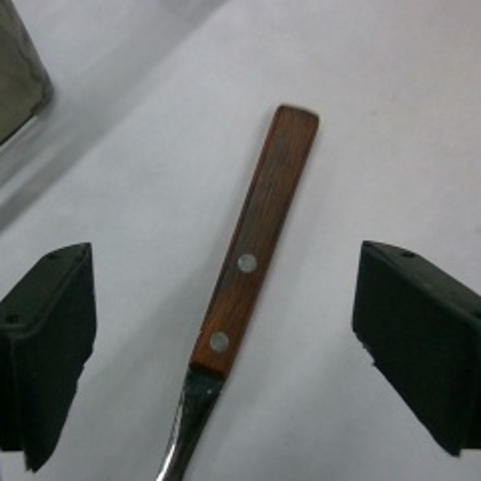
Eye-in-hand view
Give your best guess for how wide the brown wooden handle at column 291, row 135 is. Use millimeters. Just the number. 13
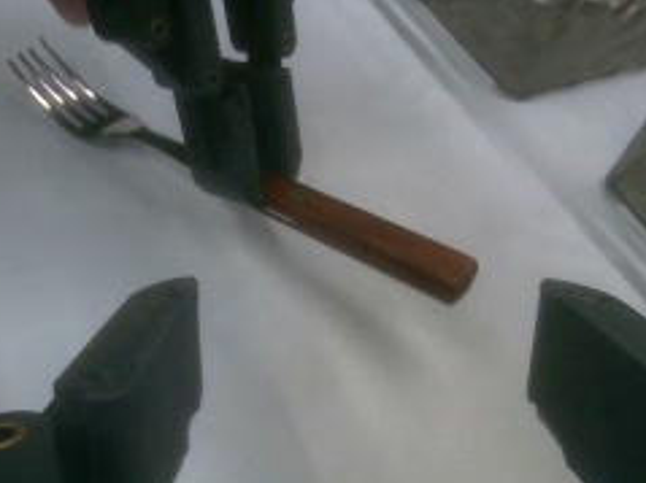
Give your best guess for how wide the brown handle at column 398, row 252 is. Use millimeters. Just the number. 14
